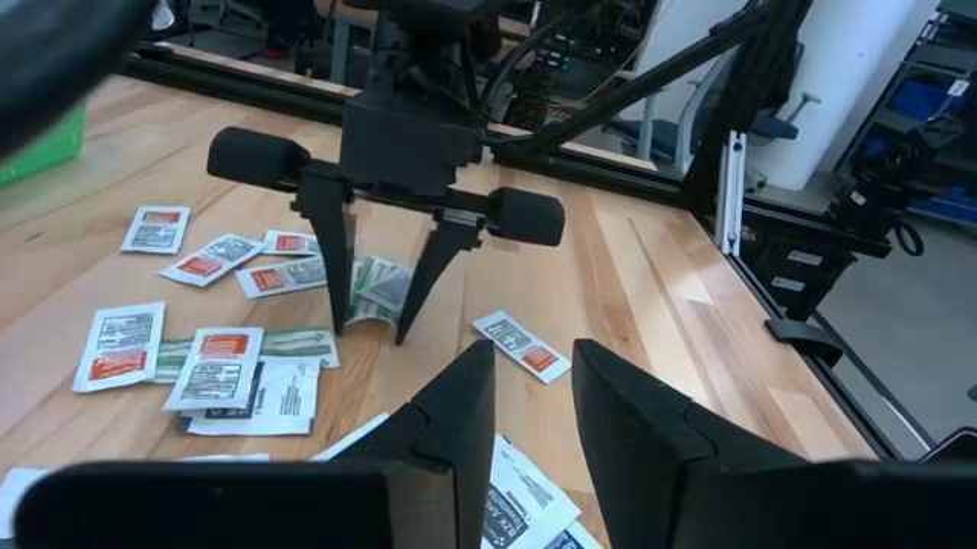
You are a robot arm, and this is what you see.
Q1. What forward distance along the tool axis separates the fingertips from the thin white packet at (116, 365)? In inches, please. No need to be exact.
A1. About 4 inches

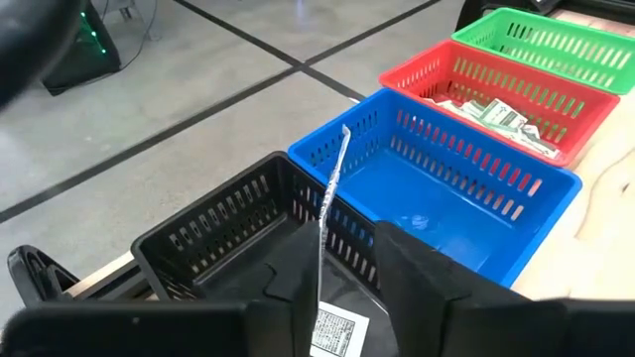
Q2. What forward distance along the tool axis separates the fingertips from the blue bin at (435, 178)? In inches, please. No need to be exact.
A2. About 6 inches

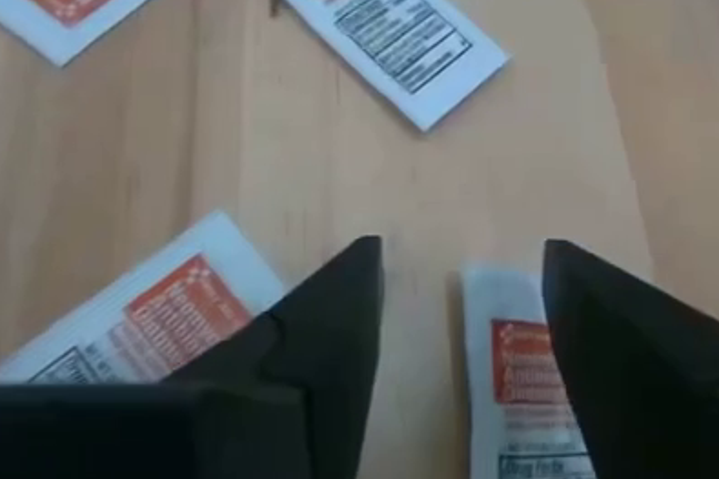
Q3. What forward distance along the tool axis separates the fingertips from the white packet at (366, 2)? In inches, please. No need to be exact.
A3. About 2 inches

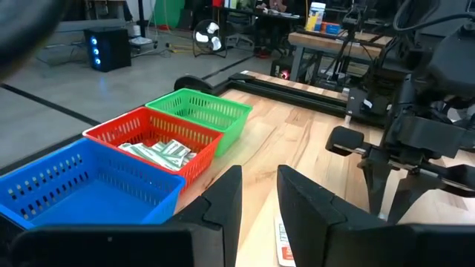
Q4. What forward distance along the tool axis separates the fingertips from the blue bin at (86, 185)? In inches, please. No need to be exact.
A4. About 6 inches

